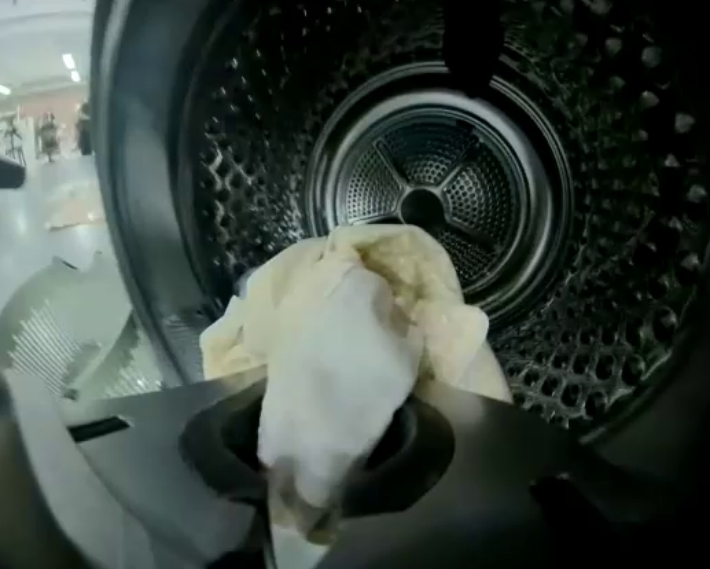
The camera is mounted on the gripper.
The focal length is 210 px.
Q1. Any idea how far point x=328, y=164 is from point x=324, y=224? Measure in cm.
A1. Roughly 15.7 centimetres.

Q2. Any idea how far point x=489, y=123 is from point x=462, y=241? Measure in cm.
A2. Roughly 24.1 centimetres.

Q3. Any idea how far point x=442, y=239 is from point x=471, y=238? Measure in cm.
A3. Roughly 6.1 centimetres.

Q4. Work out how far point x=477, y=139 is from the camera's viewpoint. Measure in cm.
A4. Roughly 32.3 centimetres.

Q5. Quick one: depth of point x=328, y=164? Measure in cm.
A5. Roughly 44.6 centimetres.

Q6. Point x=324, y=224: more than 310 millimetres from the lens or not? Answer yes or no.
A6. Yes.

